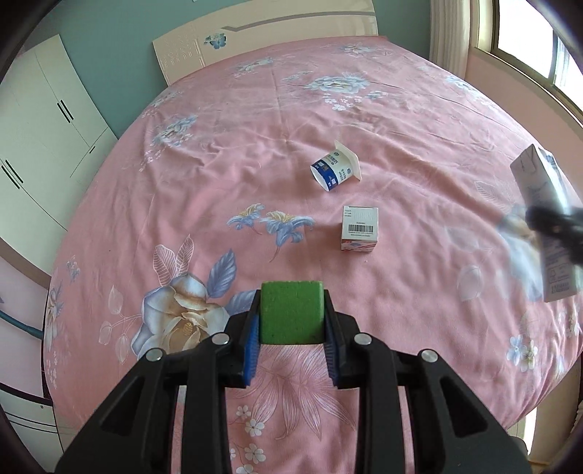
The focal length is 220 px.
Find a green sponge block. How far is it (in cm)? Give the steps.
Pixel: (291, 311)
Opposite edges: (259, 313), (324, 313)
Apparent size = 324 - 259 = 65 px
True size ≈ 2.8 cm
Depth = focal length × true size / apparent size = 220 × 2.8 / 65 = 9.5 cm
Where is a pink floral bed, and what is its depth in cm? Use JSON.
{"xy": [254, 127], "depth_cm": 50.6}
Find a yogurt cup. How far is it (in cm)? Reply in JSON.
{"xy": [335, 169], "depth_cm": 31.6}
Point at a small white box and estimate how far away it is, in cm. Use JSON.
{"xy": [359, 228], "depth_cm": 24.8}
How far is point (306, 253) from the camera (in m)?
0.301
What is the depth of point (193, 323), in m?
0.270
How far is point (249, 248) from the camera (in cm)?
31.8
